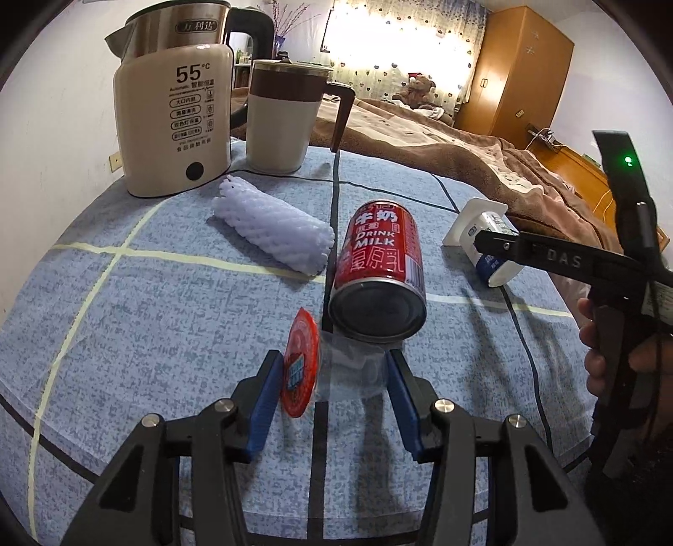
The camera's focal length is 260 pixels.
Please tell me the depth of the point at x=300, y=348 as seen from the camera.
[A] 0.104 metres [B] 0.049 metres [C] 0.023 metres
A
Could you work out the distance between the point at x=173, y=326 and the red can @ x=381, y=269?
[A] 0.118 metres [B] 0.220 metres [C] 0.408 metres [D] 0.063 metres
A
The point at x=146, y=152 or the point at x=173, y=326, farther from camera?
[A] the point at x=146, y=152 [B] the point at x=173, y=326
A
